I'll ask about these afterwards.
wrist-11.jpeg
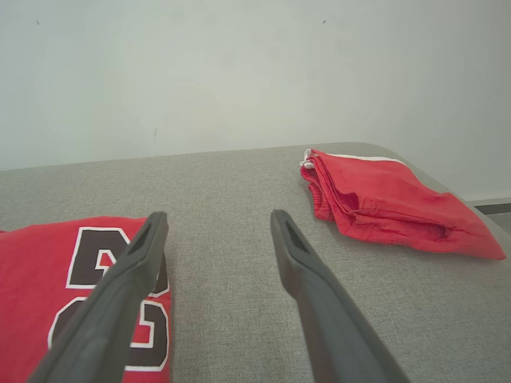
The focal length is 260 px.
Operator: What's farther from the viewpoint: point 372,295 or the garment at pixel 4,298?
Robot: Point 372,295
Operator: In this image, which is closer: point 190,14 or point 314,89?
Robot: Point 190,14
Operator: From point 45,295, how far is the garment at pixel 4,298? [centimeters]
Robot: 3.1 centimeters
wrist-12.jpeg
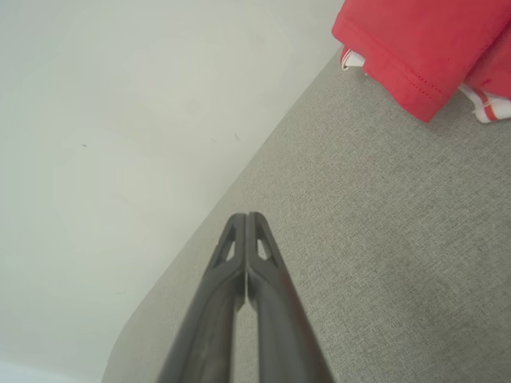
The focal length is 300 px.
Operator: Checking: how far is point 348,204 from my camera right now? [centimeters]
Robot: 24.7 centimeters
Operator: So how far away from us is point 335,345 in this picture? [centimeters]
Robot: 18.9 centimeters
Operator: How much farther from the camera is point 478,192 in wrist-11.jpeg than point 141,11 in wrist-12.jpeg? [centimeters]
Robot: 32.9 centimeters
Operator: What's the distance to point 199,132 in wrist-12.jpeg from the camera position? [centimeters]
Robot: 61.3 centimeters
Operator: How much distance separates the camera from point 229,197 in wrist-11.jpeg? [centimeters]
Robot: 33.6 centimeters
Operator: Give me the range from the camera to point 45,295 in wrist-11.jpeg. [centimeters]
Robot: 15.7 centimeters
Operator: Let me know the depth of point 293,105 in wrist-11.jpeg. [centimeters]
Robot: 63.7 centimeters
